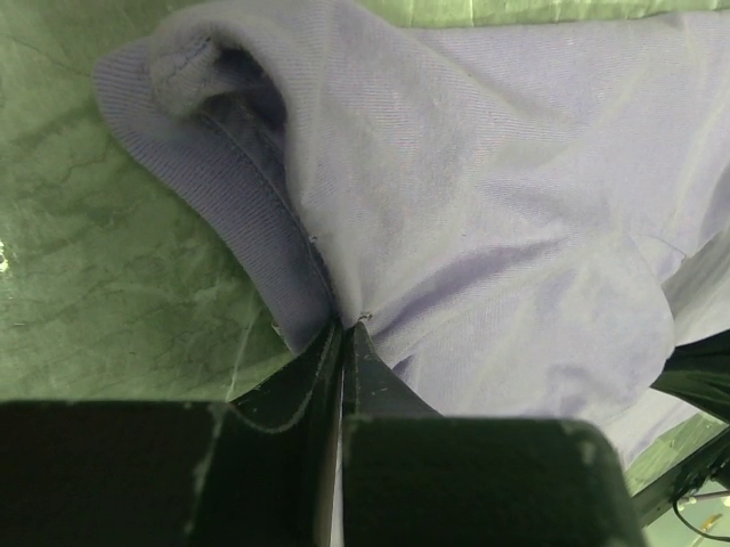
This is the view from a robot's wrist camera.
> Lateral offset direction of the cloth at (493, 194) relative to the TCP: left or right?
right
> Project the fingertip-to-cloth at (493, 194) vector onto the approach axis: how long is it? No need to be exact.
about 4 cm
